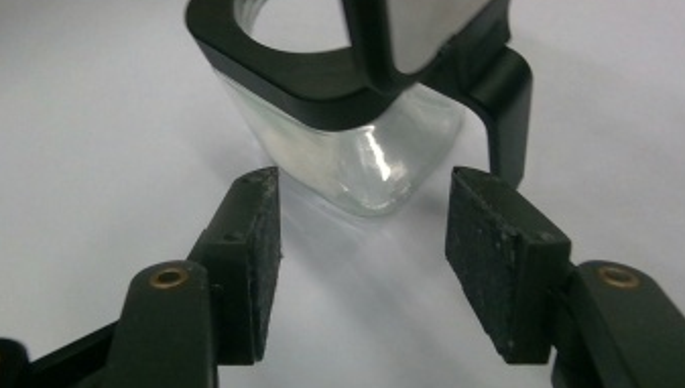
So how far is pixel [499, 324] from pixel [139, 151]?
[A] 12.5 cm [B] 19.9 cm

[B] 19.9 cm

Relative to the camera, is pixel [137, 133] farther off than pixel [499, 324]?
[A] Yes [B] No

[A] Yes

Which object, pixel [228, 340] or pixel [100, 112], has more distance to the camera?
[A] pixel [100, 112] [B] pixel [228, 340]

[A] pixel [100, 112]

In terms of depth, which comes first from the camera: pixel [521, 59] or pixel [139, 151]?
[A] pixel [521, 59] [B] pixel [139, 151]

[A] pixel [521, 59]

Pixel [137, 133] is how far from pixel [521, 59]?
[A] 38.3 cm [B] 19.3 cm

[B] 19.3 cm

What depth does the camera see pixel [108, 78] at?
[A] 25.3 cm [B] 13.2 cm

[A] 25.3 cm

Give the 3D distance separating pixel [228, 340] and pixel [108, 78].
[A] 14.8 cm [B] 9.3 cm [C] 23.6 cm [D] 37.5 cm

[C] 23.6 cm

